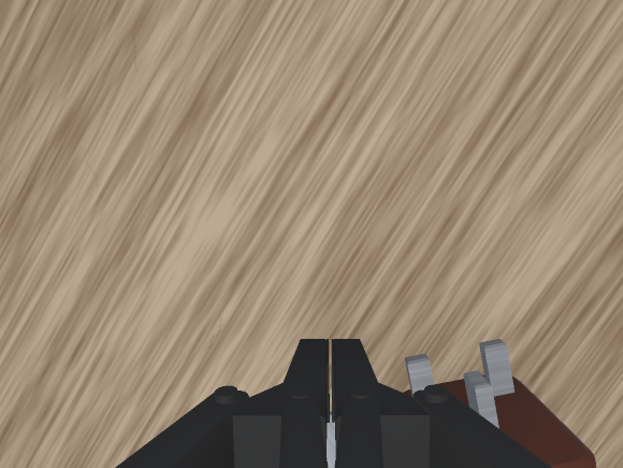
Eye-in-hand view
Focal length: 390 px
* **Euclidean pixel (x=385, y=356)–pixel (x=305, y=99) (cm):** 8.4
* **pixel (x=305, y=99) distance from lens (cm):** 11.8
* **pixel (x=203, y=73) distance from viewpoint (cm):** 11.9
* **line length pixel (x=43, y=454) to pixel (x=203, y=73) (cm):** 13.6
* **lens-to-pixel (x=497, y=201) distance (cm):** 11.9
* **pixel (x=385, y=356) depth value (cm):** 12.6
